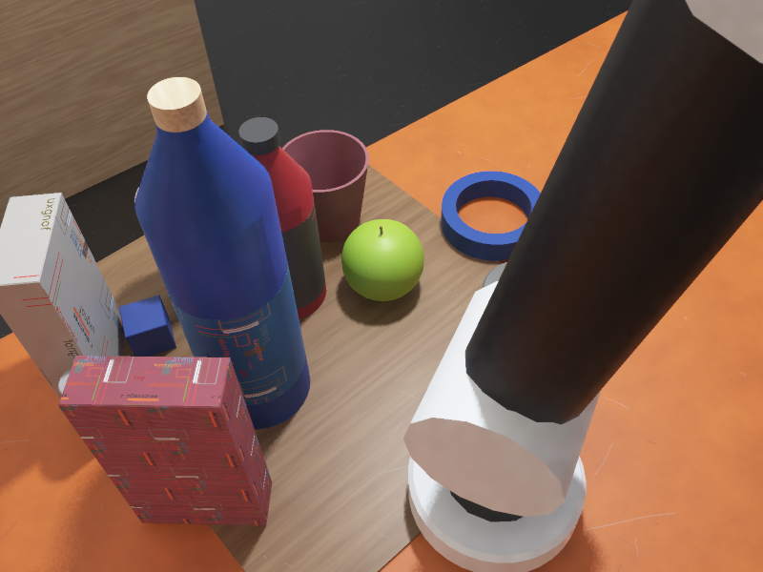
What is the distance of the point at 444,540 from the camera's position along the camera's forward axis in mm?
544

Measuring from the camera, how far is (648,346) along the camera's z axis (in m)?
0.685

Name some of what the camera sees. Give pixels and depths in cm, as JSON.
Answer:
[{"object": "box", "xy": [54, 287], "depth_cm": 55.3}]

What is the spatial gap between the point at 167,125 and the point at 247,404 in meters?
0.261

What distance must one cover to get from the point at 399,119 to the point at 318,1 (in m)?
0.707

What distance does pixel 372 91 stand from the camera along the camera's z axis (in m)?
2.294

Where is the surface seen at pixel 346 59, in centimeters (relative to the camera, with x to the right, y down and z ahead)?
(-11.0, -71.6, 240.1)

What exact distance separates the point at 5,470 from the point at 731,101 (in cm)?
61.2

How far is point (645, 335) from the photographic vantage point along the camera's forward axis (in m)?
0.366

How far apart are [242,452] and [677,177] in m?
0.345

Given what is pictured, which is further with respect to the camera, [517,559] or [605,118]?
[517,559]

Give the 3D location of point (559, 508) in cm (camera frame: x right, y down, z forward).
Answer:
(13.0, 16.2, 55.3)

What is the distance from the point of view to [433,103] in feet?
7.370

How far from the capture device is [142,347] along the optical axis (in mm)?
680

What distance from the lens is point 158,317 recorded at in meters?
0.674

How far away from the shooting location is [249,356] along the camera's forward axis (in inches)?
22.03

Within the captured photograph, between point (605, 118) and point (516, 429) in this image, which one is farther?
point (516, 429)

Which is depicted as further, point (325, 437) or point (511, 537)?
point (325, 437)
